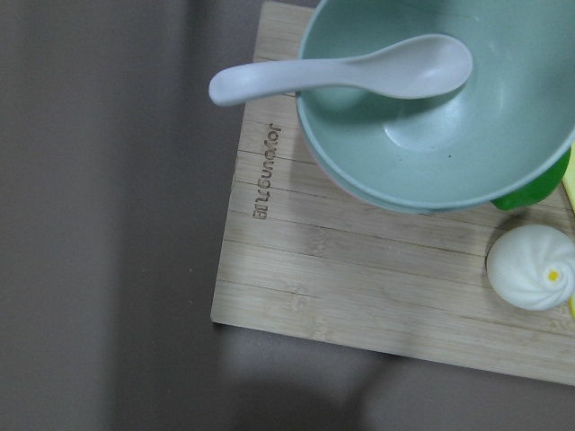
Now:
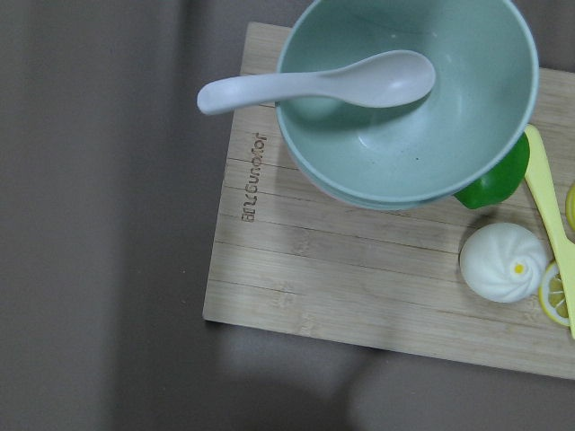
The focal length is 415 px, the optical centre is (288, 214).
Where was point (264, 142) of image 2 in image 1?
[278, 133]
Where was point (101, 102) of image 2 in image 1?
[102, 88]
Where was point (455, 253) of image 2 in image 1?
[481, 256]
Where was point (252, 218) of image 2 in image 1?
[264, 215]
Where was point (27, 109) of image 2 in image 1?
[23, 95]
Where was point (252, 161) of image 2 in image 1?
[264, 154]
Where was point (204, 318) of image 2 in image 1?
[212, 320]
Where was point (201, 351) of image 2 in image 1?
[209, 354]
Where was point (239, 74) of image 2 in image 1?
[253, 58]
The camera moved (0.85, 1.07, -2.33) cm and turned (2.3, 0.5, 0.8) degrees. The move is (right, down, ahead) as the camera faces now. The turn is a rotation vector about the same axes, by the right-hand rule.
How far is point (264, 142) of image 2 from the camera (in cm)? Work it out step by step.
Same point in image 1: (278, 133)
Lens distortion: small
With the camera's turn undone = (278, 133) rotated by (-2.3, -0.5, -0.8) degrees = (273, 150)
Parallax in x = 273 - 264 = 9 px, too small to triangulate
Estimated depth ≈ 33.4 cm
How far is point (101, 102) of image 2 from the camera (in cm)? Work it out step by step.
Same point in image 1: (102, 88)
Lens distortion: small
With the camera's turn undone = (102, 88) rotated by (-2.3, -0.5, -0.8) degrees = (98, 108)
Parallax in y = 108 - 102 = 6 px, too small to triangulate
Estimated depth ≈ 34.3 cm
